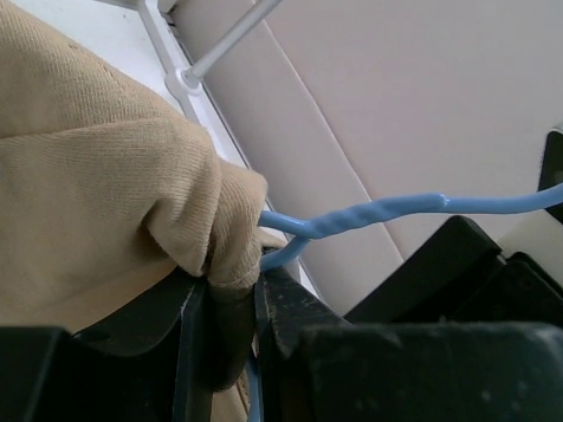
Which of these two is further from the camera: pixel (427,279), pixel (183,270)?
pixel (427,279)
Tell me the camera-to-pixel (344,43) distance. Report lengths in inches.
29.8 in
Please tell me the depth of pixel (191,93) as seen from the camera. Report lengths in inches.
29.0 in
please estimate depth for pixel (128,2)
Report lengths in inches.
30.7 in
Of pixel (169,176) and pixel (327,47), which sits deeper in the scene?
pixel (327,47)
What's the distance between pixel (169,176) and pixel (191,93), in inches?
26.3 in
